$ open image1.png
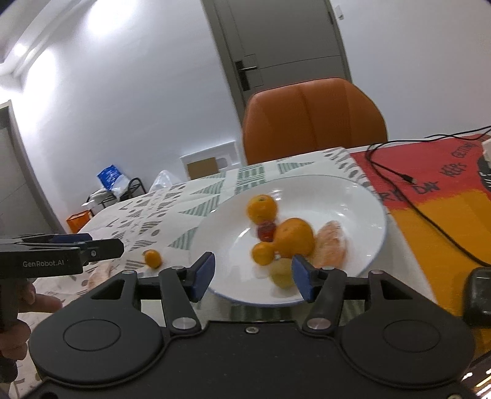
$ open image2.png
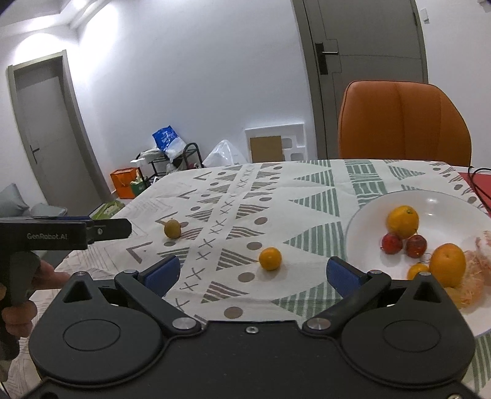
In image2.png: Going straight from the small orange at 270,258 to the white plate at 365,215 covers 11.6 cm.
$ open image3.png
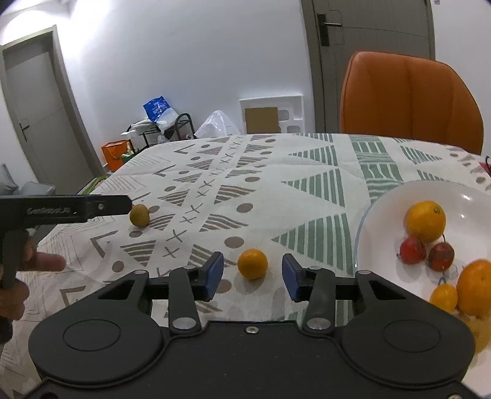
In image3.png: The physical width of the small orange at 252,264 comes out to 2.4 cm.
